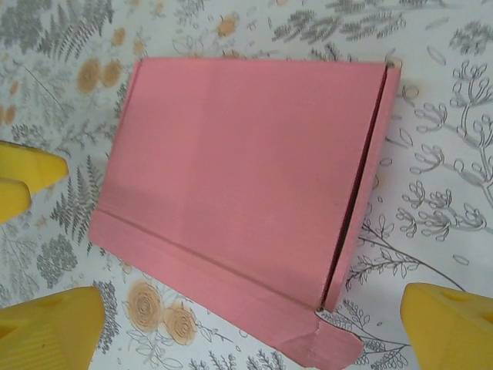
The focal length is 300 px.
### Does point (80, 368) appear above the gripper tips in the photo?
no

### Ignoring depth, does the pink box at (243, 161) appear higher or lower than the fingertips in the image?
higher

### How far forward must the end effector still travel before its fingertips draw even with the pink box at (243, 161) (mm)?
105 millimetres

